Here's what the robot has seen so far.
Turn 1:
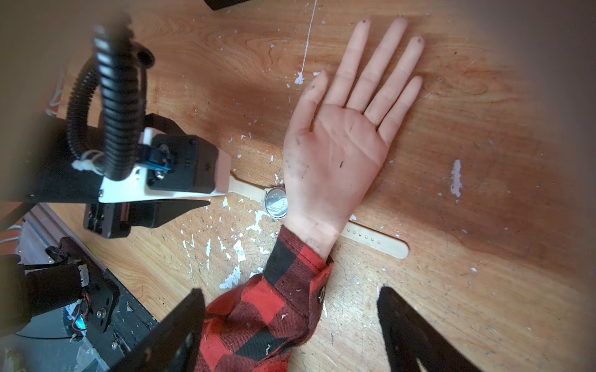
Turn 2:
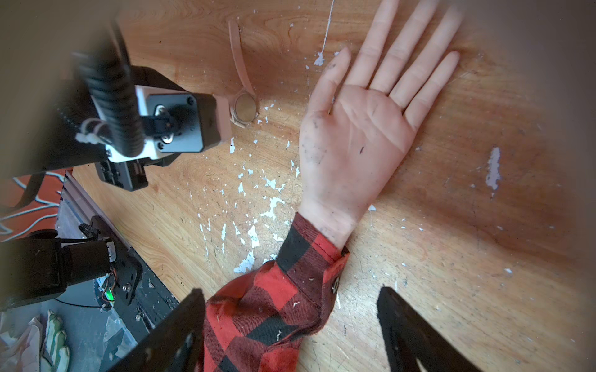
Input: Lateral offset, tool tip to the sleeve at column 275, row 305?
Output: left: 14 mm
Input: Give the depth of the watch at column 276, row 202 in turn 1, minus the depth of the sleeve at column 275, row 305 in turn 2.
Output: 60 mm
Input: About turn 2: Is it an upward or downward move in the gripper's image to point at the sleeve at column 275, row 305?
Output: down
